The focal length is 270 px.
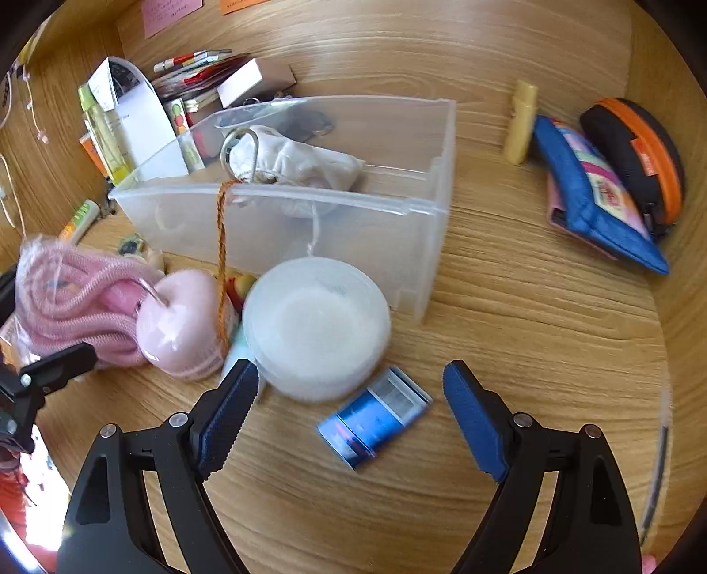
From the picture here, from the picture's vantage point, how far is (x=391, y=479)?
101mm

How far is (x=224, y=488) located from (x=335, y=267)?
126mm

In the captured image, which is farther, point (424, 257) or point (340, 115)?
point (340, 115)

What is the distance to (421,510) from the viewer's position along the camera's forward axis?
90 mm

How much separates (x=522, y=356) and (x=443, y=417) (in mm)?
58

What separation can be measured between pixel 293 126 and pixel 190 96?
0.524 feet

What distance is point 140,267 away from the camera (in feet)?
0.46

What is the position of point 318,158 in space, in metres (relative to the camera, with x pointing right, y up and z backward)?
(-0.020, 0.091, -0.168)

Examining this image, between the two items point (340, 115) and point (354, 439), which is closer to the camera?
point (354, 439)

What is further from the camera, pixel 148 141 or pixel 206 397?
pixel 148 141

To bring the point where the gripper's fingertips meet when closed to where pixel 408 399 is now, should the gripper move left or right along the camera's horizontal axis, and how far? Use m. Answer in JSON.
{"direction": "right", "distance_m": 0.026}

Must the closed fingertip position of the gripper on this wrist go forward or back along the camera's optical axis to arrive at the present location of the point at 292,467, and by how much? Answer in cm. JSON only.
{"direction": "back", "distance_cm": 2.2}

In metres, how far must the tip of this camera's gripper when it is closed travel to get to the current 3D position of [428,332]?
0.05

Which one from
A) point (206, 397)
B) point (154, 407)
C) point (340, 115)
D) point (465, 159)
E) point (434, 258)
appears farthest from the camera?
point (465, 159)

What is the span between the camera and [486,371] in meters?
0.13

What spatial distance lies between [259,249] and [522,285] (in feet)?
0.55

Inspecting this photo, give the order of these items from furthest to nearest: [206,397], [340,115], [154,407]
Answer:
[340,115], [154,407], [206,397]

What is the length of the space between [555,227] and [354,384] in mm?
218

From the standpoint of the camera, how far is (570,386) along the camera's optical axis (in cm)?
11.1

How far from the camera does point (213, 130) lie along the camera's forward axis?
0.24m

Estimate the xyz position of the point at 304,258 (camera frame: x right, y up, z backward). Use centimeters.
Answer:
(-2.2, 1.7, -13.0)

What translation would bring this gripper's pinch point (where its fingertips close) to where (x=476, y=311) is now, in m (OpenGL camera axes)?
(0.073, 0.026, -0.018)

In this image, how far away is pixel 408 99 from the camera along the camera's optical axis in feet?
0.58

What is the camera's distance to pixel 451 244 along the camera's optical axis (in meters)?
0.18

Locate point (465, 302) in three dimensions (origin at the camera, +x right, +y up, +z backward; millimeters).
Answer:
(70, -5, -152)

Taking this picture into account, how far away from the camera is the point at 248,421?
122 millimetres

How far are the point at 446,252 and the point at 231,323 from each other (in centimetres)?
14.2
